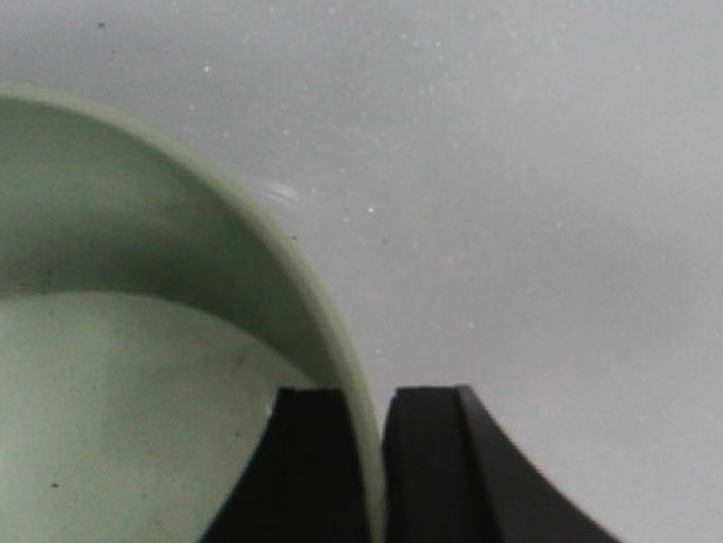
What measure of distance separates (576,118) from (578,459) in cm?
7.9

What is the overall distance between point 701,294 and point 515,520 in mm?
107

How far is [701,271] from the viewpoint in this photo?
164 millimetres

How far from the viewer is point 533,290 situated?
0.167 m

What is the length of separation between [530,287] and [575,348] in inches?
0.68

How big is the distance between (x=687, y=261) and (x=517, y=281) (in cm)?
3.8

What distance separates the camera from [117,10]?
6.85 inches

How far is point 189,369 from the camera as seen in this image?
15.8 cm

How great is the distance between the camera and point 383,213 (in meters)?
0.170

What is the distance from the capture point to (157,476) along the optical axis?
157mm

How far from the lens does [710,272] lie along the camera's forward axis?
0.539 ft

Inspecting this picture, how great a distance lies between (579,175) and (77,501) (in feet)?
0.435

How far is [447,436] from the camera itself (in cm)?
10.0

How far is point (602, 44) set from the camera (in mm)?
165

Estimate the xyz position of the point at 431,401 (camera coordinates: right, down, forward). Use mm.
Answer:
(10, 19, 107)

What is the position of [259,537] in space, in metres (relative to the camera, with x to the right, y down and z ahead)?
(-0.011, 0.029, 0.079)

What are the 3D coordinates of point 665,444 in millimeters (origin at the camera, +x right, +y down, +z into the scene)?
(69, 39, 166)

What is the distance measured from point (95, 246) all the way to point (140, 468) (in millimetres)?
49
